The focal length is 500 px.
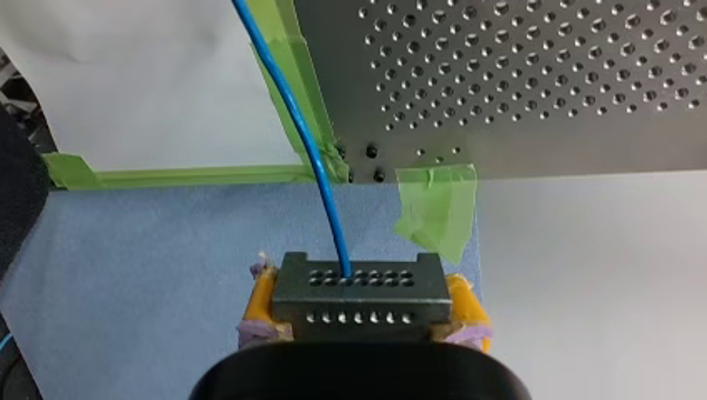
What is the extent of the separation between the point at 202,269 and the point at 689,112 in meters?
0.550

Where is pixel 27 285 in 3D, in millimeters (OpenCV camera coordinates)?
(-441, 96, 676)

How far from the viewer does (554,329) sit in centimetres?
73.4

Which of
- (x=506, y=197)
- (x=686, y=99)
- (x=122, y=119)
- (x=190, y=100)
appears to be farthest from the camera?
(x=506, y=197)

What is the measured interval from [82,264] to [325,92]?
1.488ft

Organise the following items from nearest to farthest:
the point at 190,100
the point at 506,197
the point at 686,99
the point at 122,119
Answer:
the point at 686,99
the point at 190,100
the point at 122,119
the point at 506,197

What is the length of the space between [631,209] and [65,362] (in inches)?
30.95

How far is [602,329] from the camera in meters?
0.742

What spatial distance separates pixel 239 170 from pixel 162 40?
0.481 feet

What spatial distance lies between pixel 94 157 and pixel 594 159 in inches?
18.90

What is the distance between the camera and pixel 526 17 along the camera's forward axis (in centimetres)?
32.9

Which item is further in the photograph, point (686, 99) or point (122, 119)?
point (122, 119)

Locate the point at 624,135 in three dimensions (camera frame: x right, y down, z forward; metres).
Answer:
(0.207, -0.060, 0.388)

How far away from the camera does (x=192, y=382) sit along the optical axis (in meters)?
0.732

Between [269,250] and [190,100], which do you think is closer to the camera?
[190,100]

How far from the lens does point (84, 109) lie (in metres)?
0.479

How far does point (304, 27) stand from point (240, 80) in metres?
0.078

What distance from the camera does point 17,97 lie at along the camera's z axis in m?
0.517

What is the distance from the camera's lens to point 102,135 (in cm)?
49.8

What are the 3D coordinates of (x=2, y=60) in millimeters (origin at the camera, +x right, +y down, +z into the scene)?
(-337, -146, 478)

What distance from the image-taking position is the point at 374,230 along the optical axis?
0.610m

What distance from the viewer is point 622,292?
2.289ft

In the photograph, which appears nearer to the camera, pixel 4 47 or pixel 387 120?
pixel 387 120
